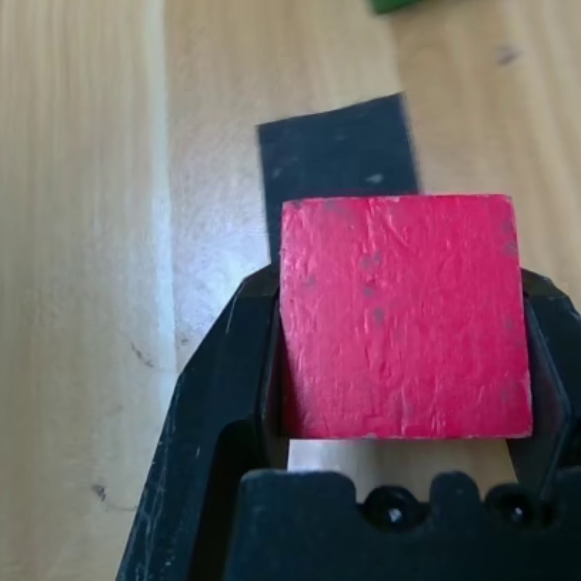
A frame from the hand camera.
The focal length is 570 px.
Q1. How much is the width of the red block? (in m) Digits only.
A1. 0.043

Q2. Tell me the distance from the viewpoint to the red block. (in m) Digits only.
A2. 0.100

